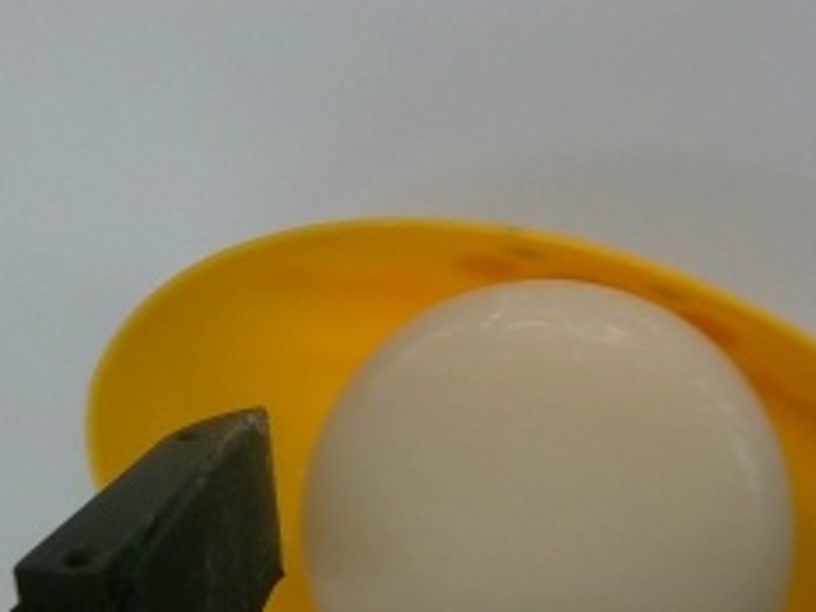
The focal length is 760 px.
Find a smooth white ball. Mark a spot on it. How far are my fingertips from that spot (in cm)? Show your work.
Where the fingertips would meet: pixel (580, 467), depth ≈ 11.2 cm
Smooth white ball: pixel (551, 529), depth ≈ 9.2 cm
Forward = object depth - fingertip depth = 9.2 - 11.2 = -2.0 cm
Right of the fingertips ≈ -0.5 cm
Down from the fingertips ≈ 0.6 cm
Straight-line distance = sqrt(forward^2 + right^2 + down^2) = sqrt((-2.0)^2 + (-0.5)^2 + 0.6^2) = 2.1 cm
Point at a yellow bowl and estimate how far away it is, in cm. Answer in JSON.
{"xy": [260, 330], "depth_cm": 11.5}
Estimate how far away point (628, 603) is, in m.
0.091
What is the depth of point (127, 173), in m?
0.163
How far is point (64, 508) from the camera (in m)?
0.166
